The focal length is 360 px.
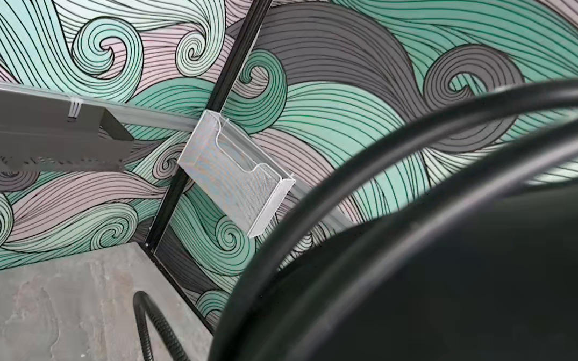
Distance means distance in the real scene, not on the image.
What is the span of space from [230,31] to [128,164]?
0.39 m

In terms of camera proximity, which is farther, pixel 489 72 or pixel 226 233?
pixel 226 233

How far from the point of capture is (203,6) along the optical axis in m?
0.77

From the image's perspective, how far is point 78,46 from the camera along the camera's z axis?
589 mm

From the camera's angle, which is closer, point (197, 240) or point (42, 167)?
point (42, 167)

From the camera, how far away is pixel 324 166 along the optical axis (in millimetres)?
841

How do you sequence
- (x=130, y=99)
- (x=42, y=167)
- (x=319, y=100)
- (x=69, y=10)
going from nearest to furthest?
(x=42, y=167) < (x=69, y=10) < (x=130, y=99) < (x=319, y=100)

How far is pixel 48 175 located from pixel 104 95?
19.9 cm

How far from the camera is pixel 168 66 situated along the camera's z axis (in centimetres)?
77.7

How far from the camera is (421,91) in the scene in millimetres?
759

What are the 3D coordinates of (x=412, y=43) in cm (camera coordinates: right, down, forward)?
(21.9, -23.8, 76.3)

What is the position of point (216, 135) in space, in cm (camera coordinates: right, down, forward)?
(-18.1, -10.1, 86.5)

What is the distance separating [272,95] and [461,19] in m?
0.38

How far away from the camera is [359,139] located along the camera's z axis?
807 millimetres

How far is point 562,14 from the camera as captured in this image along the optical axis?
673mm

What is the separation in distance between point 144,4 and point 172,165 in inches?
16.77

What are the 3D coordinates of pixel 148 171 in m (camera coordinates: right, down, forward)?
(-0.377, -0.023, 0.911)

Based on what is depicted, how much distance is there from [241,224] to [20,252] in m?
0.51

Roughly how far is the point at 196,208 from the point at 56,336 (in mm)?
471

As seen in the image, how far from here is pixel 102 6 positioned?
0.59m

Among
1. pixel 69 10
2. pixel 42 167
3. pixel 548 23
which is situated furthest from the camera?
pixel 548 23

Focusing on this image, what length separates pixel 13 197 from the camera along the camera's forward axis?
633 mm

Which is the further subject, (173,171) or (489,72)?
(173,171)
